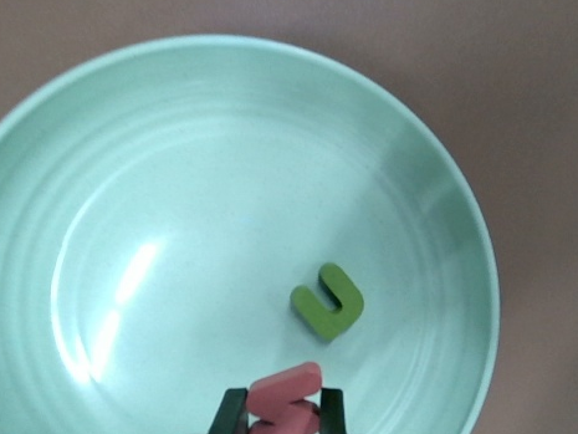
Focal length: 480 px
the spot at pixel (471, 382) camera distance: 17.9 cm.
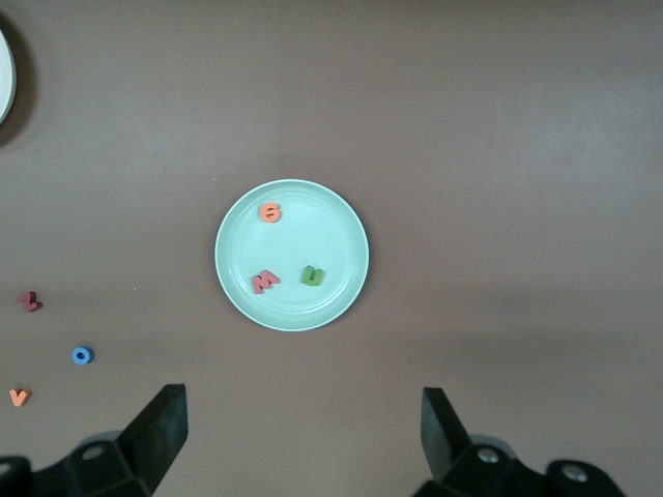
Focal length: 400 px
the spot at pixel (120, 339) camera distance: 56.2 cm.
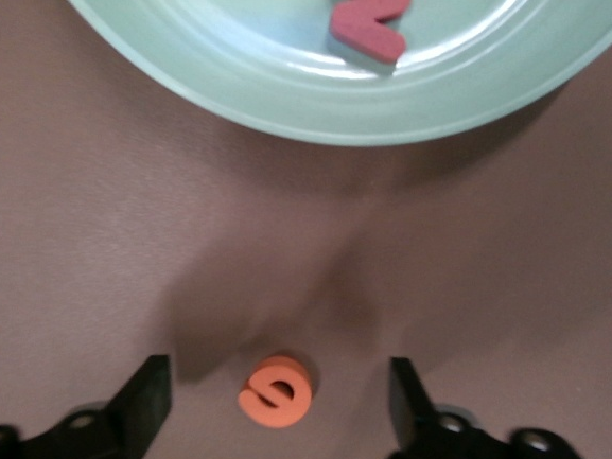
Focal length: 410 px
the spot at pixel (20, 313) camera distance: 15.5 cm.
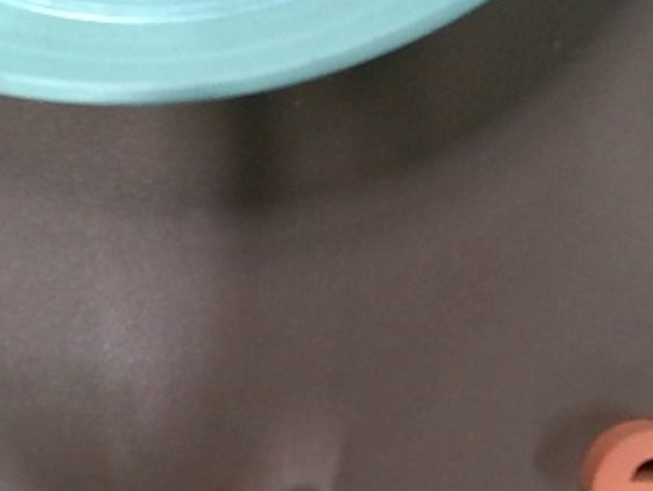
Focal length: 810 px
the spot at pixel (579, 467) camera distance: 15.6 cm.
